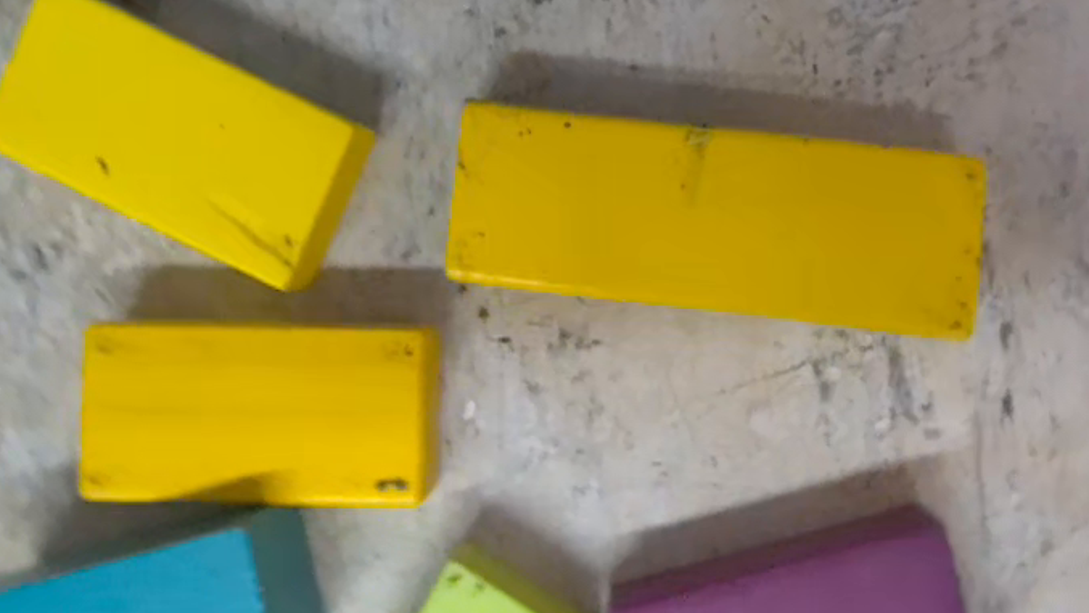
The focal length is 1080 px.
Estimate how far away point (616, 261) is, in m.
0.184
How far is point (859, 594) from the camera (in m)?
0.182
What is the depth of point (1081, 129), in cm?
19.9
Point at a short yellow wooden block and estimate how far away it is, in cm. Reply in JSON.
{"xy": [597, 208], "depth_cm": 18.5}
